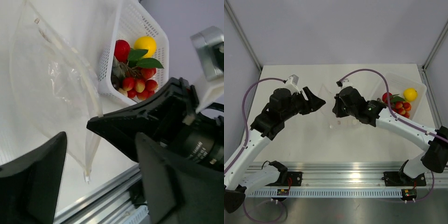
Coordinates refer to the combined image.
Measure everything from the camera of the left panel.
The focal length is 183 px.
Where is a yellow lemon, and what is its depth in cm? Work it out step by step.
Pixel: (145, 45)
Edge pixels: (139, 38), (152, 55)
Size in the image = sqrt((152 - 139)^2 + (55 - 38)^2) = 21 px
Real size: about 7.8 cm
Distance = focal length * real size / size in the image = 183 * 7.8 / 21 = 68.0 cm
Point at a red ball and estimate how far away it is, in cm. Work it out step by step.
Pixel: (122, 48)
Edge pixels: (120, 62), (124, 40)
Size in the image = sqrt((124 - 120)^2 + (62 - 40)^2) = 22 px
Real size: about 6.5 cm
Distance = focal length * real size / size in the image = 183 * 6.5 / 22 = 54.1 cm
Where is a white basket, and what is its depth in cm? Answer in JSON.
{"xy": [139, 20], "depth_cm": 62.0}
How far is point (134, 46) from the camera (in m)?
0.656
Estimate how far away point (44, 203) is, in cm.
9.4
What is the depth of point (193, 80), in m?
0.751
